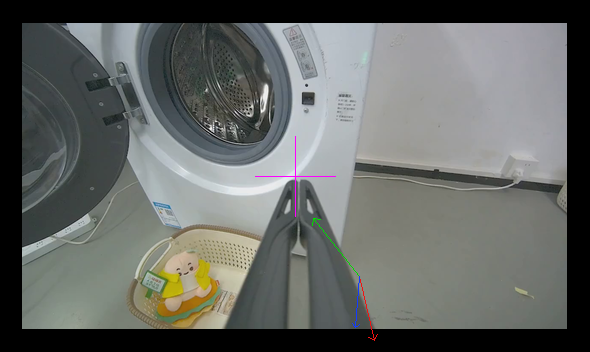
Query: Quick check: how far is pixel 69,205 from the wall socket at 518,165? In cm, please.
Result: Best guess: 144.0 cm.
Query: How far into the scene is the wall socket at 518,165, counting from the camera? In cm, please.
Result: Approximately 78.9 cm.
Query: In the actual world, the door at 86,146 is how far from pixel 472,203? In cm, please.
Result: My estimate is 122.4 cm.
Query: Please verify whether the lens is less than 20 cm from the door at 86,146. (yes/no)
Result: No
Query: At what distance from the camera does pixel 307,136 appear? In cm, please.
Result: Approximately 41.6 cm.
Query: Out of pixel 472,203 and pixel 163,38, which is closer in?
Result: Pixel 163,38 is in front.
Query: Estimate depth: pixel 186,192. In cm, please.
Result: Around 59.0 cm.
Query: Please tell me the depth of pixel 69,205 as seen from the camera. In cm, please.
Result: Roughly 43.6 cm from the viewpoint.
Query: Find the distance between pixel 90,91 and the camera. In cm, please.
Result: The camera is 40.2 cm from pixel 90,91.
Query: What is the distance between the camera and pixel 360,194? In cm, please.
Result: Close to 88.9 cm.
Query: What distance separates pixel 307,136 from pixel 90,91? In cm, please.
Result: Somewhere around 44.5 cm.
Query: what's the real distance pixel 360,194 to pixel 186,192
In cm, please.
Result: Looks like 66.4 cm.
